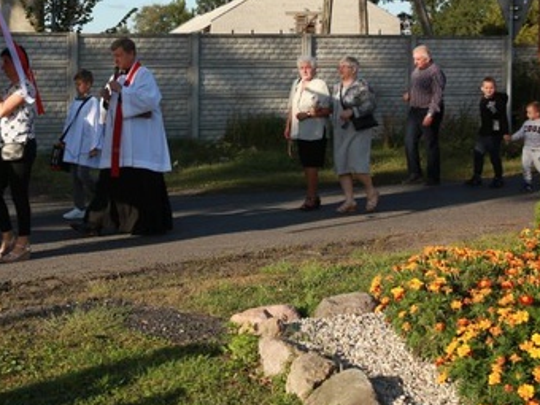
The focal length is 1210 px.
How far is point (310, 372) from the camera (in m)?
5.71
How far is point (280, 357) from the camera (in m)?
6.08
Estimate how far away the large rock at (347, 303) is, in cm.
720.7
